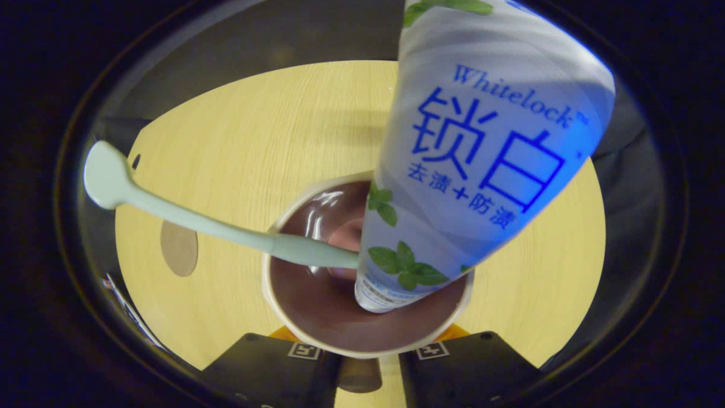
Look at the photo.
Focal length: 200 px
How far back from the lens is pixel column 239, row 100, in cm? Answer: Close to 20.2 cm.
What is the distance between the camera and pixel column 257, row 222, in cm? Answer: Somewhere near 16.4 cm.
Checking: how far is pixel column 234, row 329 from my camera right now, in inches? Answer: Close to 5.3 in.
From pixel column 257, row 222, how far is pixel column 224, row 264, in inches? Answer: Roughly 2.6 in.
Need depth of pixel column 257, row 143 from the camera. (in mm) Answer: Pixel column 257, row 143 sits about 183 mm away.
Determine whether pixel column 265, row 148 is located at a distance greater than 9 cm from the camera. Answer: yes
